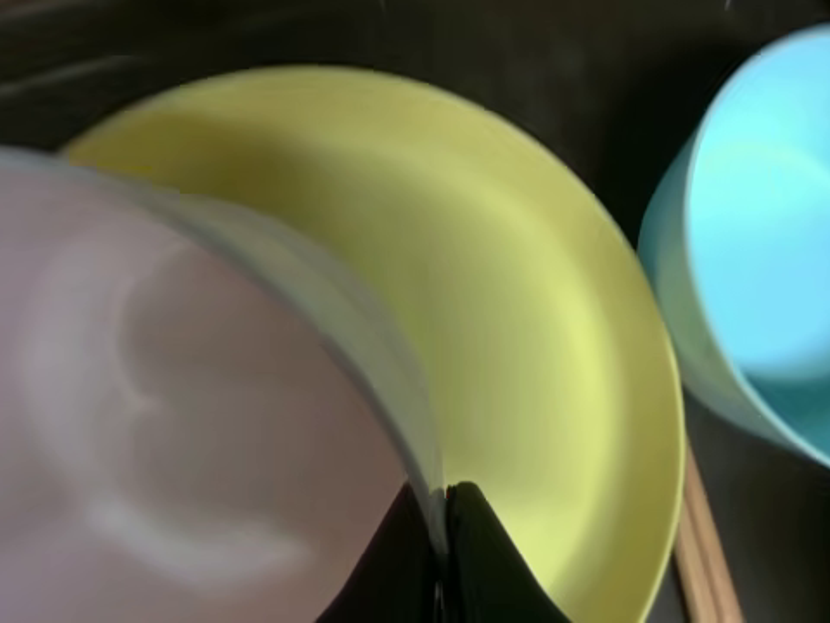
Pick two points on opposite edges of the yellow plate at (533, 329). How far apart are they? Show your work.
Physical size: about 16.2 cm
Edges: (224, 75), (681, 496)
Apparent size = sqrt((681 - 224)^2 + (496 - 75)^2) = 621 px
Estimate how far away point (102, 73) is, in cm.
16.3
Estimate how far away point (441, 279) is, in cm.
16.8
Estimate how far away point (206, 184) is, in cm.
15.6
